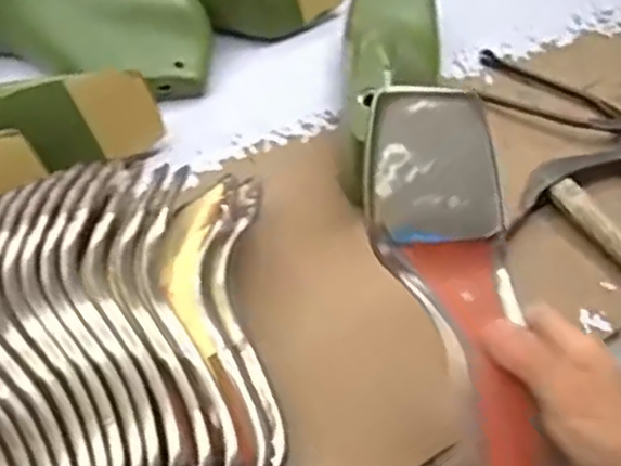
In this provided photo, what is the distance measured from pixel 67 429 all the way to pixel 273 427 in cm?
11.2

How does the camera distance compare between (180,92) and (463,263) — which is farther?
(180,92)

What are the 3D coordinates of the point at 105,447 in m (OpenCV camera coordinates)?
(-0.109, 0.114, 0.412)

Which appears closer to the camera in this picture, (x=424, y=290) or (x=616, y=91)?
(x=424, y=290)

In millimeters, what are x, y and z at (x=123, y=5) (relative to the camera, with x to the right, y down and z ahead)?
(-146, -176, 657)

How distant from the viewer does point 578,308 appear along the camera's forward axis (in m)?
0.52

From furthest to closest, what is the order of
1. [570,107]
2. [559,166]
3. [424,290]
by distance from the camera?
1. [570,107]
2. [559,166]
3. [424,290]

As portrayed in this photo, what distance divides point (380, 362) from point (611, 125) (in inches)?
10.40

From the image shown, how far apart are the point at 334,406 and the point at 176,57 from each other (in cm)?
30.8

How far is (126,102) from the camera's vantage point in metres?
0.58

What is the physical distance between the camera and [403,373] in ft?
1.77

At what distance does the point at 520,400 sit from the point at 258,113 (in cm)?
35.5

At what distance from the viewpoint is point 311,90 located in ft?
2.21

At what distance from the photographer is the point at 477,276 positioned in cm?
42.6

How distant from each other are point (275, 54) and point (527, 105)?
218 mm

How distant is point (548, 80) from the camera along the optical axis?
26.57 inches

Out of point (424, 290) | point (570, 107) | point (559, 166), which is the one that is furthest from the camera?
point (570, 107)

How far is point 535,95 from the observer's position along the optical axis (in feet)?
2.17

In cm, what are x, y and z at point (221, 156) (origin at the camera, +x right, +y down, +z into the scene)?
(-6.8, -5.7, 62.6)

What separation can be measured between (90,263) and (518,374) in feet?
0.84

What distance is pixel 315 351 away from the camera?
575mm

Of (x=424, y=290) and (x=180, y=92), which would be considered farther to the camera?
(x=180, y=92)

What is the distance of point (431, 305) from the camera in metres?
0.42
